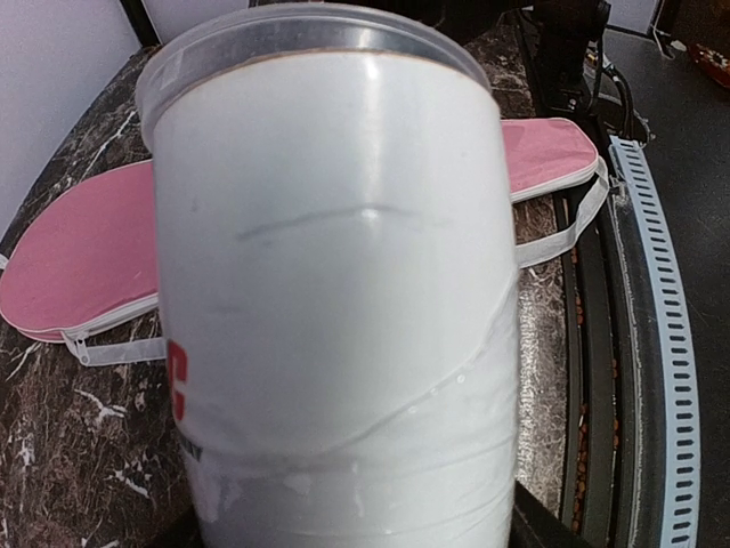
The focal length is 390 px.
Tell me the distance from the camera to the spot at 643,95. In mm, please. 395 mm
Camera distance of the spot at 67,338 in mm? 300 mm
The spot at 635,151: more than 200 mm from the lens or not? yes
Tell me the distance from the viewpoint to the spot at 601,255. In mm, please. 297 mm
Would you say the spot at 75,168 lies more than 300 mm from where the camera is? yes
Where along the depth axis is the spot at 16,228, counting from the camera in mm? 415 mm
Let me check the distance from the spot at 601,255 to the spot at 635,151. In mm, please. 164 mm
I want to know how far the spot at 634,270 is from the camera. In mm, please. 282 mm
